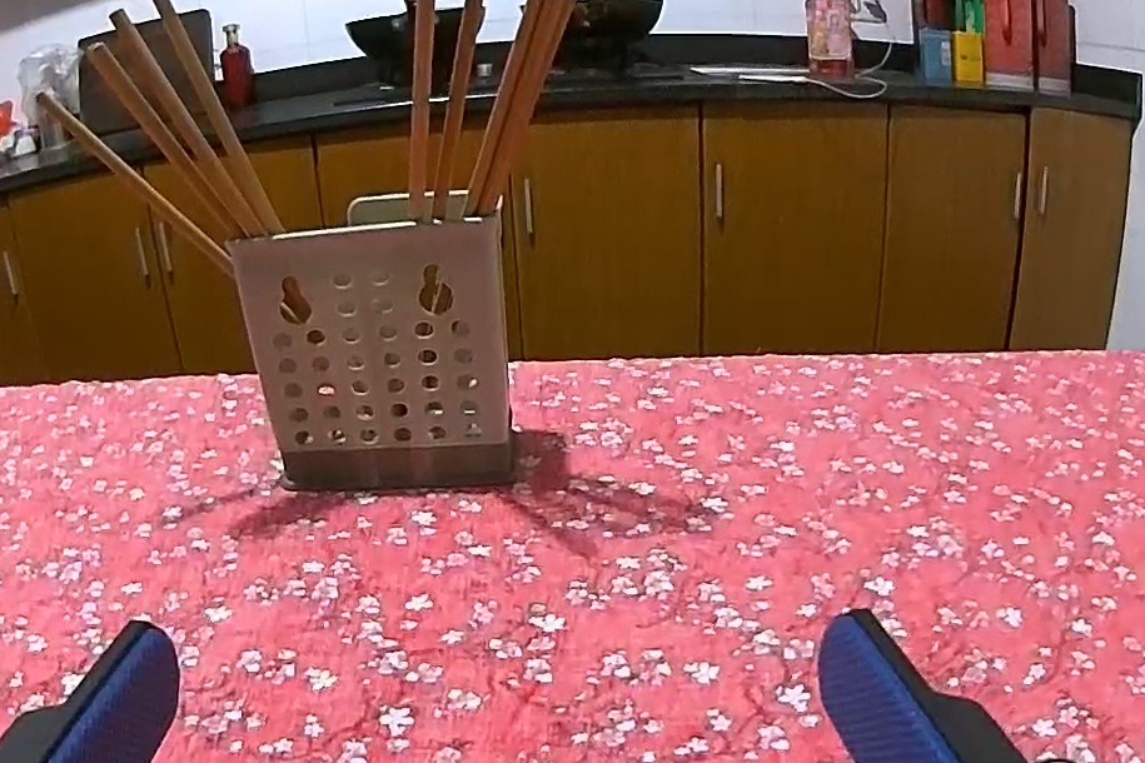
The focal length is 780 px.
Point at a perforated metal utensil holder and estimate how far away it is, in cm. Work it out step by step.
Position in the image: (379, 330)
Endpoints: (256, 364), (506, 349)
Size in the image = sqrt((506 - 256)^2 + (364 - 349)^2) = 250 px
Physical size: about 12.8 cm
Depth = focal length * physical size / size in the image = 780 * 12.8 / 250 = 39.9 cm
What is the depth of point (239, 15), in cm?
180.3
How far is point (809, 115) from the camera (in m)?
1.38
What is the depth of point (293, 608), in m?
0.32
